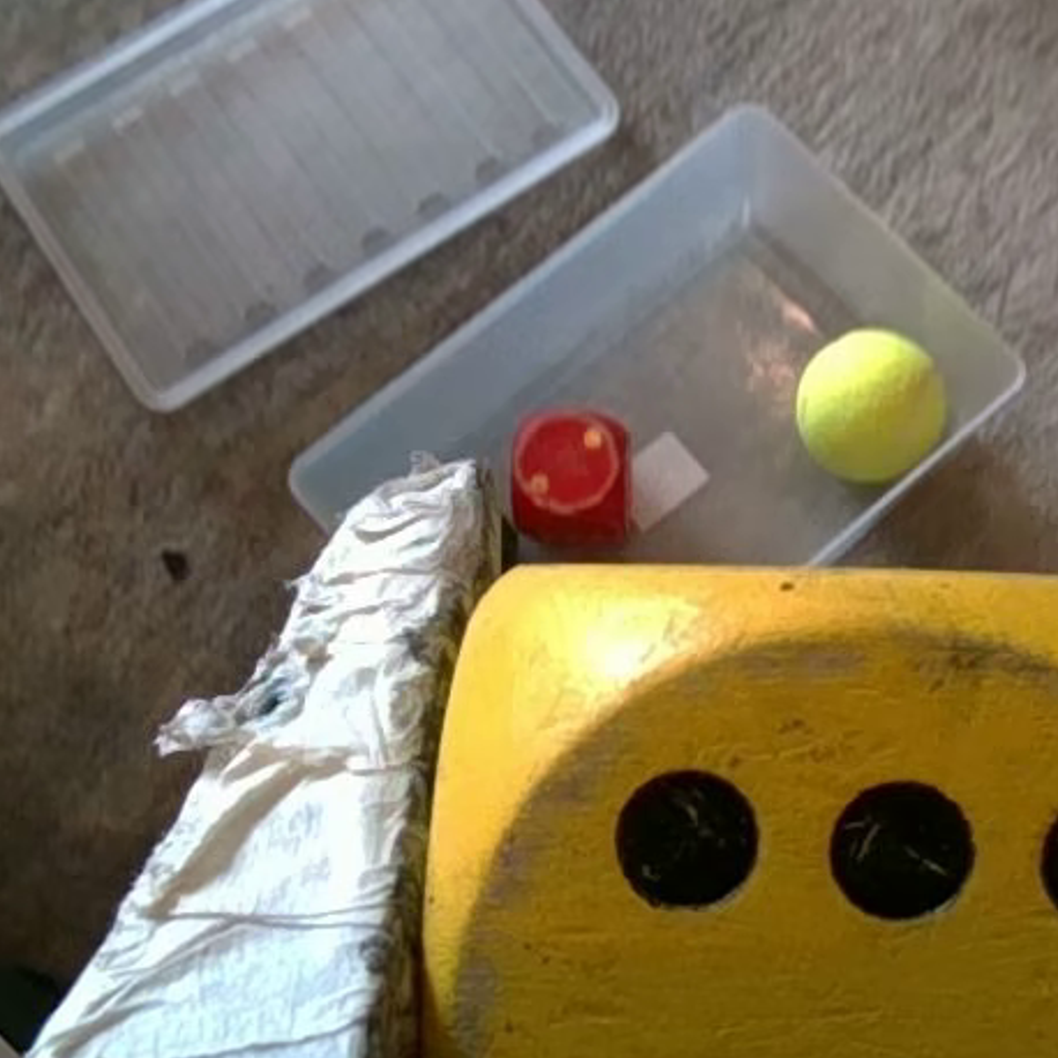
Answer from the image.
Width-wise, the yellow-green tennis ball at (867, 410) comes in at 6.6 cm.
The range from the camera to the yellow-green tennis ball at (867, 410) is 64.4 cm.
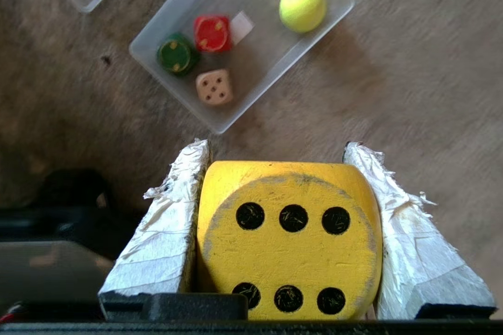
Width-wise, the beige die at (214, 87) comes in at 5.3 cm.
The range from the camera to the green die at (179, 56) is 44.7 cm.
